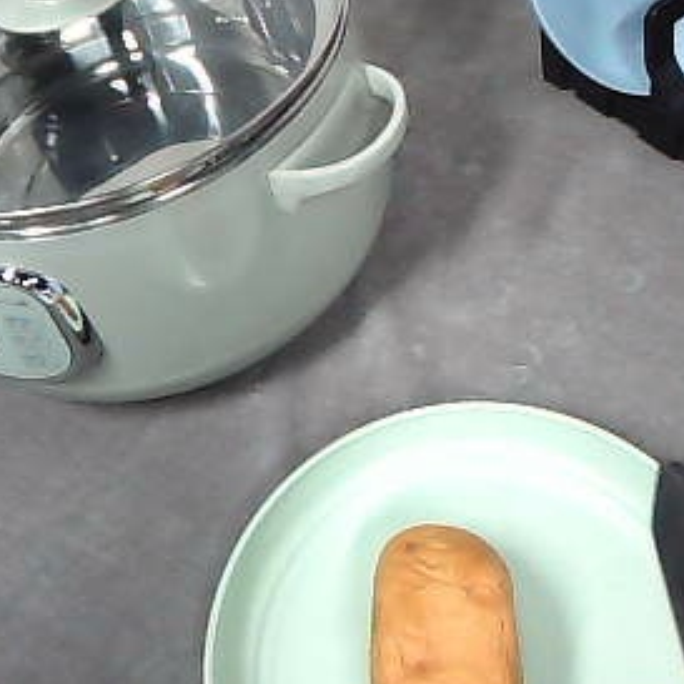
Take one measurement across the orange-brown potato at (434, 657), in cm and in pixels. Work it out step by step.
True size ≈ 4.9 cm
Endpoints: (372, 662), (517, 651)
Size in the image = √((517 - 372)² + (662 - 651)²) = 145 px
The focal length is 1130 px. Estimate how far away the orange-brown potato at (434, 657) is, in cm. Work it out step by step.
Depth = focal length · true size / size in the image = 1130 · 4.9 / 145 = 38.2 cm
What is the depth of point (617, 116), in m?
0.60
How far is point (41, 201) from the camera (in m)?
0.59
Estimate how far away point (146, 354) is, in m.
0.48
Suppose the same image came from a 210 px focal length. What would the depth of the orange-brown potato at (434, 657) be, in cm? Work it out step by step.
Depth = focal length · true size / size in the image = 210 · 4.9 / 145 = 7.1 cm
